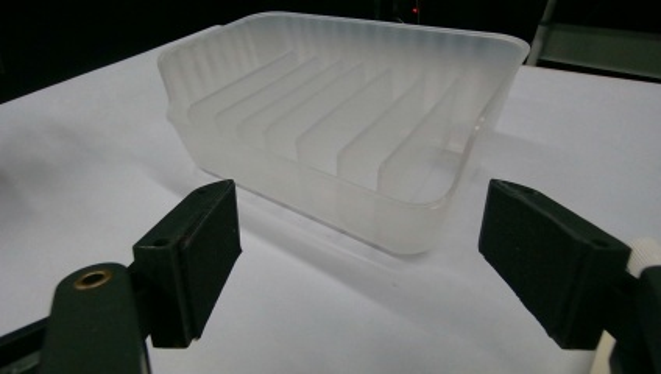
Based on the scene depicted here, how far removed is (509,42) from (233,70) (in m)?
0.215

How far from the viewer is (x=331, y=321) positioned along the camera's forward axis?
178 mm

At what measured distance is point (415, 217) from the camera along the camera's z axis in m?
0.170

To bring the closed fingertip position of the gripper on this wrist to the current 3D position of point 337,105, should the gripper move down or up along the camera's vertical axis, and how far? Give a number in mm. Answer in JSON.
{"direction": "up", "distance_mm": 66}

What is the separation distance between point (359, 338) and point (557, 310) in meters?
0.115

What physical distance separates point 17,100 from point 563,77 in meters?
0.665

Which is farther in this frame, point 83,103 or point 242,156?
point 83,103

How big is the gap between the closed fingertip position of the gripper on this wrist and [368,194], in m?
0.066

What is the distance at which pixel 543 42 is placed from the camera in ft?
4.660

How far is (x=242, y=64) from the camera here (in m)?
0.302

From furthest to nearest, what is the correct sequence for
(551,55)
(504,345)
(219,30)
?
(551,55) > (219,30) > (504,345)

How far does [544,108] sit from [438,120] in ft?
0.548

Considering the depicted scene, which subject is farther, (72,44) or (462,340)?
(72,44)

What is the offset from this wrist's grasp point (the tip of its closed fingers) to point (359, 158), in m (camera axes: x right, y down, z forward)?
(0.008, -0.023, 0.082)

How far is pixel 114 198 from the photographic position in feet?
0.879

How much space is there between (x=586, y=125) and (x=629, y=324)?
305 millimetres

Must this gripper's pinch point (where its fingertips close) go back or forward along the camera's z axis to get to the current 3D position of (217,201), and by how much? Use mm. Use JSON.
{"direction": "back", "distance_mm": 28}

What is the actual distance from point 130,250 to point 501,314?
0.754 feet

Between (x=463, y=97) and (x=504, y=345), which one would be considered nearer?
(x=504, y=345)

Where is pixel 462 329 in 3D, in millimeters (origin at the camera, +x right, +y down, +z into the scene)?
(66, 72, 170)

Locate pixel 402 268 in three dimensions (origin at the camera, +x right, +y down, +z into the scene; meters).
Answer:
(0.043, 0.048, 0.199)

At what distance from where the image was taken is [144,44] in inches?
42.89

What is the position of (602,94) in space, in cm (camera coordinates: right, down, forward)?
(27.6, -9.4, 34.0)

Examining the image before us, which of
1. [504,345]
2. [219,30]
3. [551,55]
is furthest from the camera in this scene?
[551,55]

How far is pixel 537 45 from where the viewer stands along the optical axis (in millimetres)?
1424

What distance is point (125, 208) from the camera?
0.848 feet

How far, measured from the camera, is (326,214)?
21.5cm
